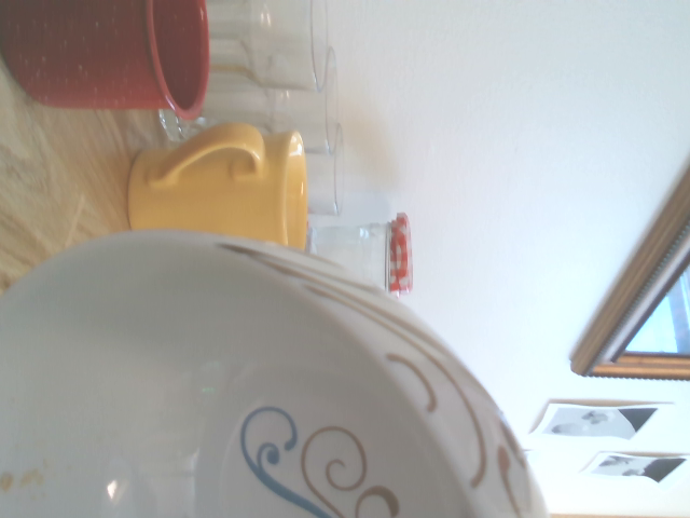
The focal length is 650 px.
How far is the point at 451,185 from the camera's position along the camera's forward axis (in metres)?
0.677

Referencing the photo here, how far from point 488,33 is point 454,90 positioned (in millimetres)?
58

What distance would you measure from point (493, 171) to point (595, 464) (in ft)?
2.185

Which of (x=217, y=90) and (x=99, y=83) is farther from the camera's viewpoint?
(x=217, y=90)

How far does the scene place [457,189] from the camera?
26.82 inches

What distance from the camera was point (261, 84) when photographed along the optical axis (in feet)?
1.675

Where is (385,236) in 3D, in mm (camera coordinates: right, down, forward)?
(38, -17, 646)

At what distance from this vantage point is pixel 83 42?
0.302 metres

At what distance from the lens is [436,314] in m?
0.811

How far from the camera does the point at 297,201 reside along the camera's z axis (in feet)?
1.737

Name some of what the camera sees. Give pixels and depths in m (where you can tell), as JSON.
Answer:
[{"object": "red-checked lid", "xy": [399, 256], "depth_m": 0.638}, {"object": "yellow mug", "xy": [217, 193], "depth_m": 0.436}, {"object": "pale wall", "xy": [474, 162], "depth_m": 0.659}, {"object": "speckled red mug", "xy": [92, 55], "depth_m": 0.306}, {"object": "white bowl", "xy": [217, 378]}]

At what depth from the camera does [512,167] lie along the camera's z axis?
2.180 feet

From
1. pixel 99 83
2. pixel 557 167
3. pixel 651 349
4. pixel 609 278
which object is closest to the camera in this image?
pixel 99 83

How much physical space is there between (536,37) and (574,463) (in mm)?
778

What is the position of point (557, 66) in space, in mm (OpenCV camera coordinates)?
(189, -168, 591)

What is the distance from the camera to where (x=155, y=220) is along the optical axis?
0.453 meters

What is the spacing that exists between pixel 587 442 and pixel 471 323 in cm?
38.4

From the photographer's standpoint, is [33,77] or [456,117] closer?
[33,77]
